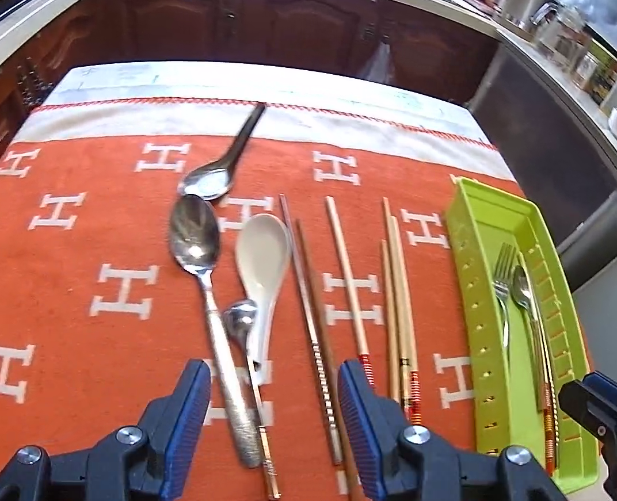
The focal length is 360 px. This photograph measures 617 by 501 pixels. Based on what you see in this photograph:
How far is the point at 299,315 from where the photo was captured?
25.3cm

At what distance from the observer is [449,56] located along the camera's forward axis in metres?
0.89

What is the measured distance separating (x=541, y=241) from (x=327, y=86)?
1.133ft

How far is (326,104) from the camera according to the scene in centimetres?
43.3

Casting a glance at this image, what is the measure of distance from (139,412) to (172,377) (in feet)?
0.11

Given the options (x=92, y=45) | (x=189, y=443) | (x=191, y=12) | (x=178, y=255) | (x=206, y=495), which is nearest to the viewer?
(x=189, y=443)

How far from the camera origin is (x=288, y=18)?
772 mm

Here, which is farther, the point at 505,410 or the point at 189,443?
the point at 505,410

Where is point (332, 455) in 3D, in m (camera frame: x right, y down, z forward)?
(0.018, 0.131, 0.200)

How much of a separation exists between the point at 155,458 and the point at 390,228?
28.5 cm

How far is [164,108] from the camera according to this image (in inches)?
14.34

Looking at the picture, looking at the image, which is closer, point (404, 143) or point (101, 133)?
point (101, 133)

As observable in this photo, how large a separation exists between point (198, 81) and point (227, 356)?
36.6 centimetres

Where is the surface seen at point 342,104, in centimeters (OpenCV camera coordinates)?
(4.7, -19.4, 44.3)

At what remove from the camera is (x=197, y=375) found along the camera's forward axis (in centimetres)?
10.4

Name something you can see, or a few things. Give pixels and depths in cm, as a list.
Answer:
- orange cloth [65,266]: 23.0 cm
- large steel spoon [195,249]: 25.1 cm
- white ceramic spoon [262,260]: 25.5 cm
- small spoon [241,315]: 23.5 cm
- dark-handled spoon [220,171]: 31.1 cm

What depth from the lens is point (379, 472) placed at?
0.225 feet

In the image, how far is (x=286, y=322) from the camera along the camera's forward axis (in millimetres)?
248
